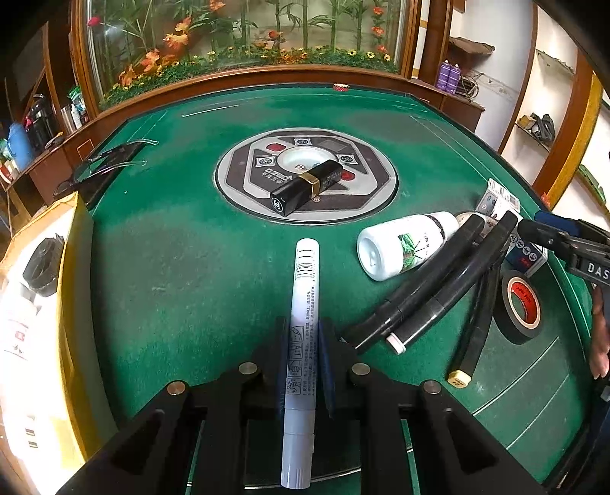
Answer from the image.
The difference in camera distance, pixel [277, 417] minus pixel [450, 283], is -55 mm.
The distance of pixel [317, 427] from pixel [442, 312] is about 92 mm.
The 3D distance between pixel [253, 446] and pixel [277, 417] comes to 52 mm.
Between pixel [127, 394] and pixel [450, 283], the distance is 206 mm.
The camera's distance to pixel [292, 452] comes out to 73 mm.
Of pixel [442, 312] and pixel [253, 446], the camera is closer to pixel [253, 446].
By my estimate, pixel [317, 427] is 97 mm from the camera.
